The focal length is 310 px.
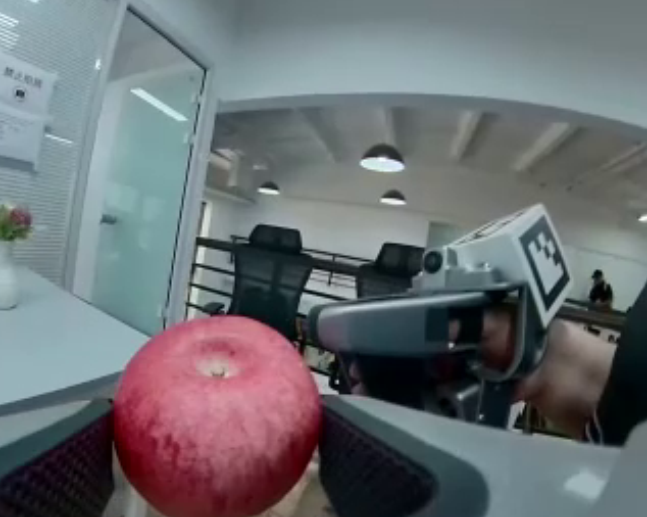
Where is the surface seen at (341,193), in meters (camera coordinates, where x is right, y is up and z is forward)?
(0.354, 1.179, 5.652)

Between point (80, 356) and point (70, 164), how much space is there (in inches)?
47.33

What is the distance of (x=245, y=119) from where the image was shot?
180.26 inches

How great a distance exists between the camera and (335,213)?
226.39 inches

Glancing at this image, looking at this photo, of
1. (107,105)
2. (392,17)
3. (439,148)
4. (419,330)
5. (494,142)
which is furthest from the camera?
(439,148)

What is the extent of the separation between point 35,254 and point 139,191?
87.6 cm

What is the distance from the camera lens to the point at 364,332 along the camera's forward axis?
0.18 meters

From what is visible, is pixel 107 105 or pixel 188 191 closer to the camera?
pixel 107 105

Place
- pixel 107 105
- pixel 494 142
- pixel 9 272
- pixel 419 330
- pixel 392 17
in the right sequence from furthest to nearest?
1. pixel 494 142
2. pixel 392 17
3. pixel 107 105
4. pixel 9 272
5. pixel 419 330

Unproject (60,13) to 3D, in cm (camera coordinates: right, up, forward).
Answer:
(-118.7, 124.4, 88.2)

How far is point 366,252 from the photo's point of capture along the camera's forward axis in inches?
222.83

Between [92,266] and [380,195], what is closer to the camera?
[92,266]

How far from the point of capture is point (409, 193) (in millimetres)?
5386

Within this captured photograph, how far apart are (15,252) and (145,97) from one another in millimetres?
1321

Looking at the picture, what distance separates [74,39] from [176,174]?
1.19 metres

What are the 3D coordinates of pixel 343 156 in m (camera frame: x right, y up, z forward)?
(0.401, 1.775, 5.368)

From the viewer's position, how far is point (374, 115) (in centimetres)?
441.2

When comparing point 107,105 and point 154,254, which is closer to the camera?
point 107,105

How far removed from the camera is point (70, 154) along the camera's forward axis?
3.755 ft

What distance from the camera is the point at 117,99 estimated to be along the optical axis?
56.66 inches

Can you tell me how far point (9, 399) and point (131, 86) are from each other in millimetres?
1944

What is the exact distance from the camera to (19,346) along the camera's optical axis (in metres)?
0.44

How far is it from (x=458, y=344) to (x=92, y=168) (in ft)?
6.26
